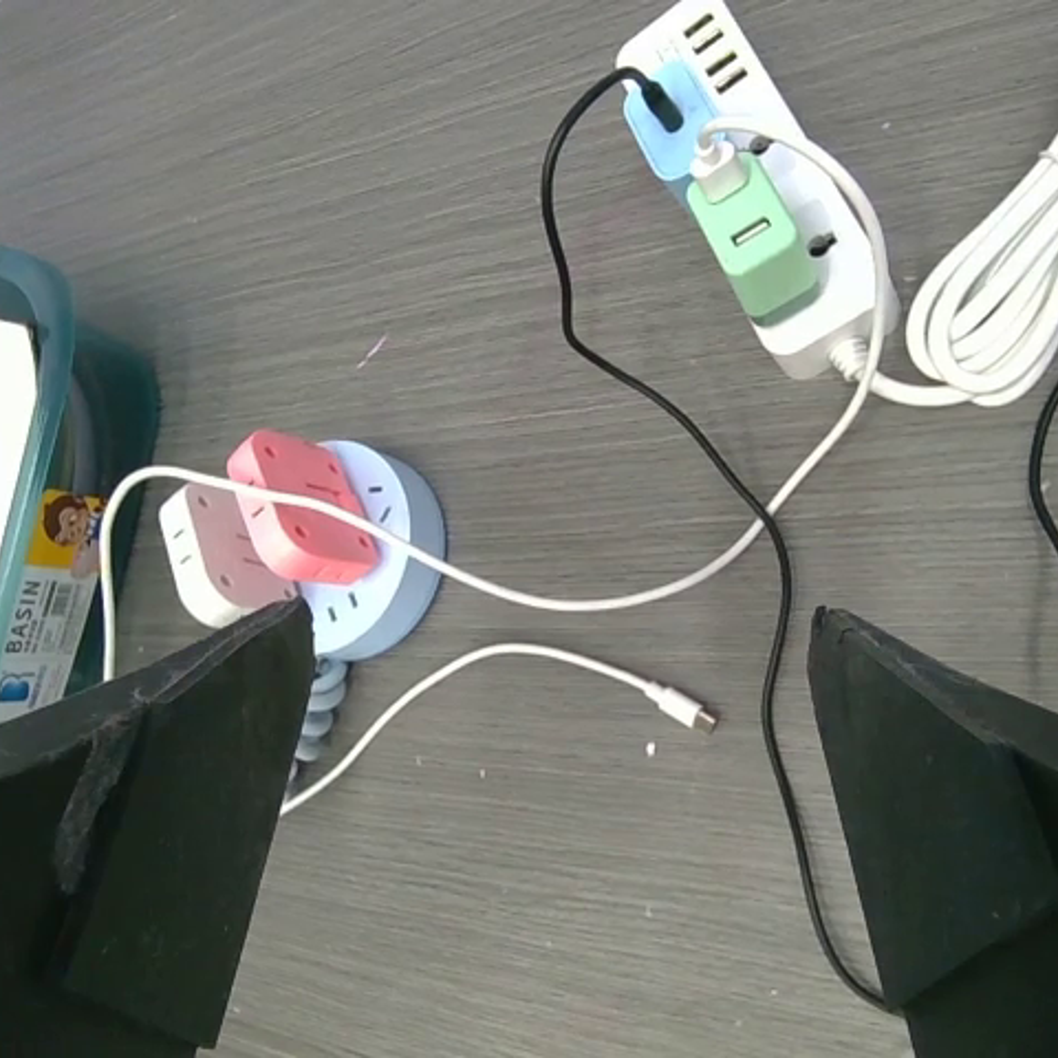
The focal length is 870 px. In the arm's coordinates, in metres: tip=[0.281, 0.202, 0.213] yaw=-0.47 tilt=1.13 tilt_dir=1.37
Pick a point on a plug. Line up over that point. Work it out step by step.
Plug: pixel (735, 203)
Where the gripper would land: (818, 664)
Offset right in the image ≈ 0.000 m
Offset up in the image ≈ 0.142 m
Image right, in the arm's axes = (cos(yaw), sin(yaw)) = (cos(-0.47), sin(-0.47)) = (0.892, -0.453)
Image up, in the arm's axes = (-sin(yaw), cos(yaw)) = (0.453, 0.892)
Move = offset right × image right + offset up × image up = 0.000 × (0.892, -0.453) + 0.142 × (0.453, 0.892) = (0.064, 0.127) m
Goal = tip + move = (0.281, 0.202) + (0.064, 0.127) = (0.345, 0.329) m
Length of the move = √(0.064² + 0.127²) = 0.142 m
Lined up before the move (within 0.02 m)? 0.142 ≥ 0.02, so no
